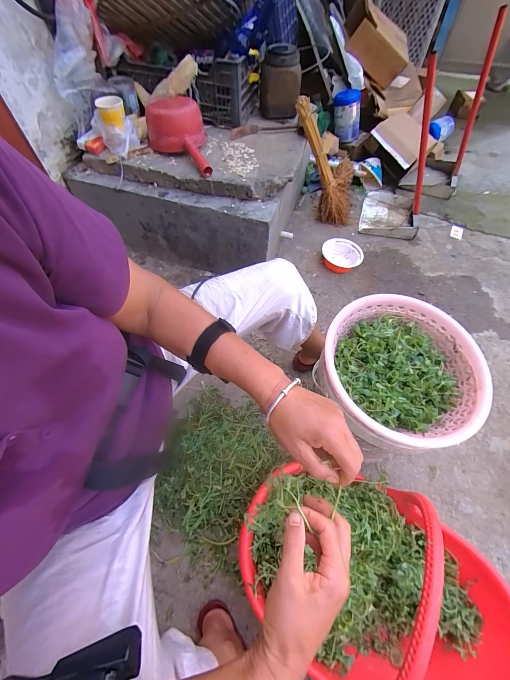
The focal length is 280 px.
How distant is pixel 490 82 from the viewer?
6.122 ft

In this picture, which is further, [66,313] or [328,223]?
[328,223]

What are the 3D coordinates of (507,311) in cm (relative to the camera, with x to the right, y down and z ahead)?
(97.3, -11.1, 108.8)

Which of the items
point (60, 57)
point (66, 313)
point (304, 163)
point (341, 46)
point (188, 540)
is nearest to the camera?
point (66, 313)

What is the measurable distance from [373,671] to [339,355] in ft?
2.010

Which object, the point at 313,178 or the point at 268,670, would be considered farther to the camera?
the point at 313,178

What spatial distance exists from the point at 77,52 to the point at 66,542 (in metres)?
1.155

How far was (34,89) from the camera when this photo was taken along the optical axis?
77.1 centimetres

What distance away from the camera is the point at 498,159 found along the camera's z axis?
1475 mm

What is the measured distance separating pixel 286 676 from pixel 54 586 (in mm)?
264

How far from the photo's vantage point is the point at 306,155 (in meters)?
1.172

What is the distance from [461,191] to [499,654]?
1.653 m

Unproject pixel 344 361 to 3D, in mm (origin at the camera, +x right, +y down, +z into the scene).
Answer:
(196, 48, 620)

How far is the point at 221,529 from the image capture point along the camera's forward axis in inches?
27.47

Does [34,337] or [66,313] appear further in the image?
[66,313]

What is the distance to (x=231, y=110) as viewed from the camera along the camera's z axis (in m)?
0.947

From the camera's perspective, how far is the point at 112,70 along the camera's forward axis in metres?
0.913

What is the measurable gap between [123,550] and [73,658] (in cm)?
10.6

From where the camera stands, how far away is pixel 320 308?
1.093 metres

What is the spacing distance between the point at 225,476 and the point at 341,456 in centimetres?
49.1

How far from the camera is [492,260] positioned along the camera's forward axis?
1.214 metres

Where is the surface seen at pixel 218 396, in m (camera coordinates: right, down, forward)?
(-0.113, 0.174, 0.864)

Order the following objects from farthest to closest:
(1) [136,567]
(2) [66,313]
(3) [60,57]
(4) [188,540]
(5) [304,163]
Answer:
(5) [304,163], (3) [60,57], (4) [188,540], (1) [136,567], (2) [66,313]
